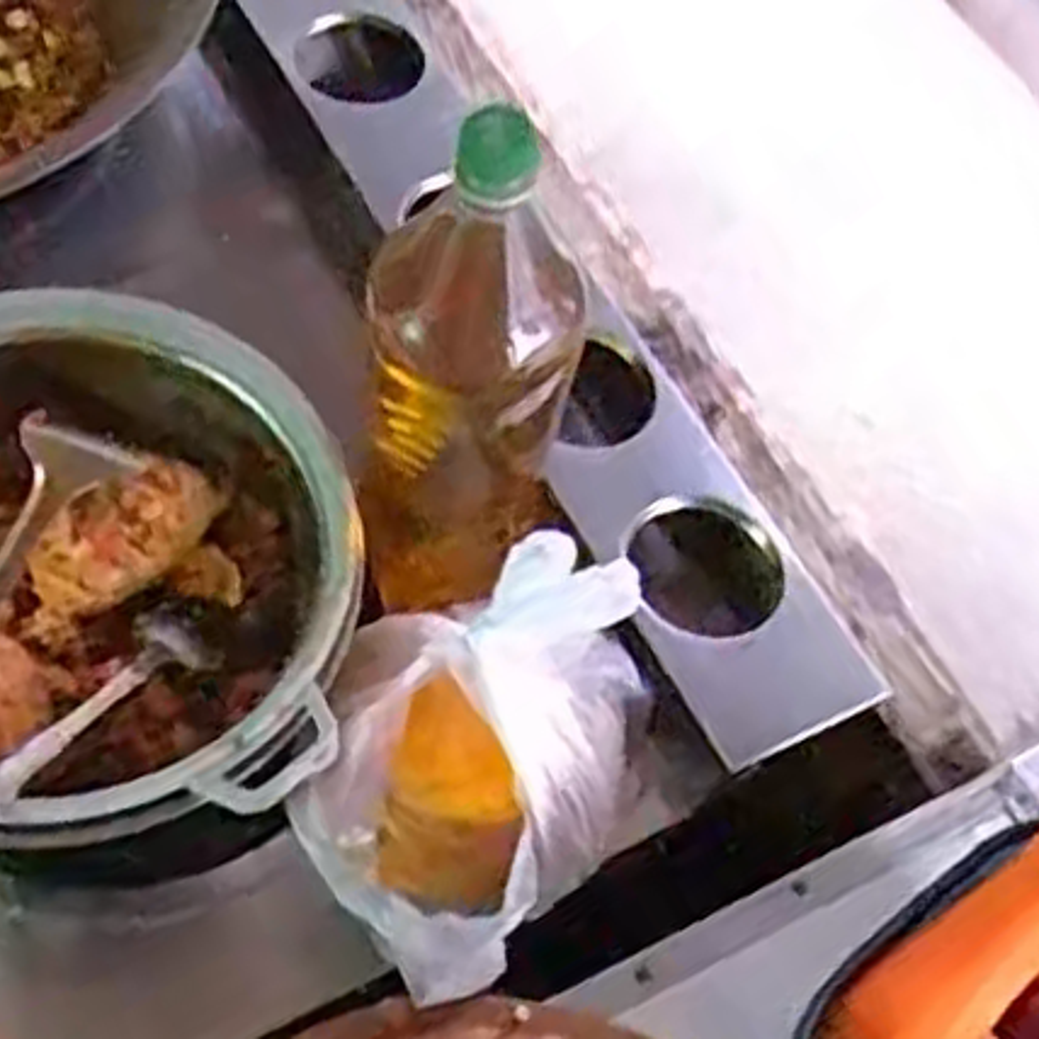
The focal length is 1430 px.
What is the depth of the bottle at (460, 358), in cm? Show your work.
Edge pixels: (485, 103), (469, 603)
Physical size ≈ 21.6 cm
Size in pixels = √((485 − 469)² + (603 − 103)²) = 500 px
Distance = focal length × physical size / size in pixels = 1430 × 21.6 / 500 = 61.8 cm
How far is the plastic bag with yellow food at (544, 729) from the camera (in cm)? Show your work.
Edge pixels: (566, 534), (392, 964)
Physical size ≈ 20.8 cm
Size in pixels = √((566 − 392)² + (964 − 534)²) = 464 px
Distance = focal length × physical size / size in pixels = 1430 × 20.8 / 464 = 64.1 cm
